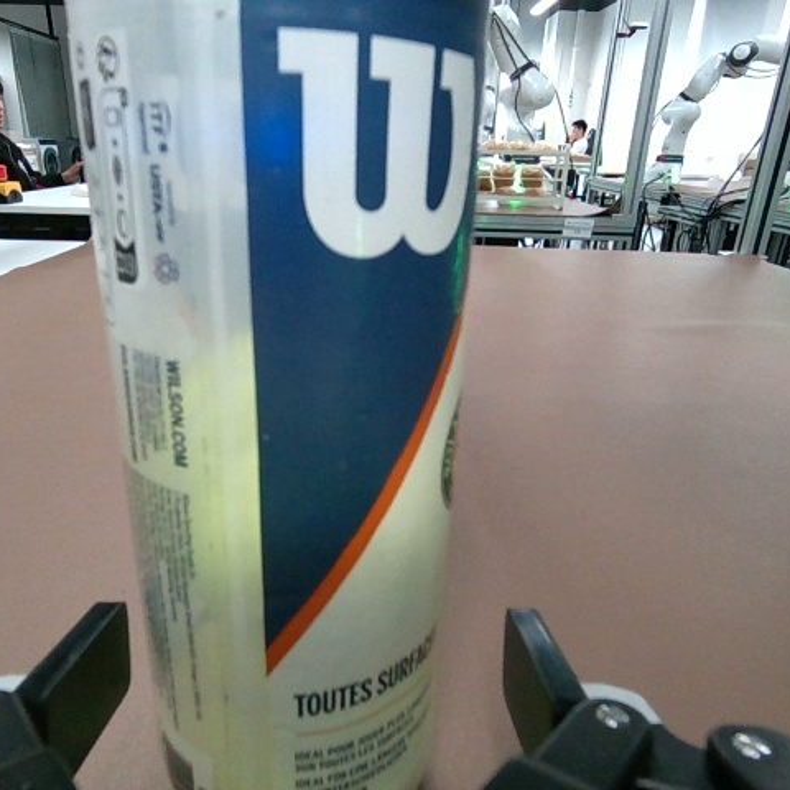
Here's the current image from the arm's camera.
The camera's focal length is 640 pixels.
In this image, how far are the gripper's fingertips from the can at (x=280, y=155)?
Answer:
122 millimetres
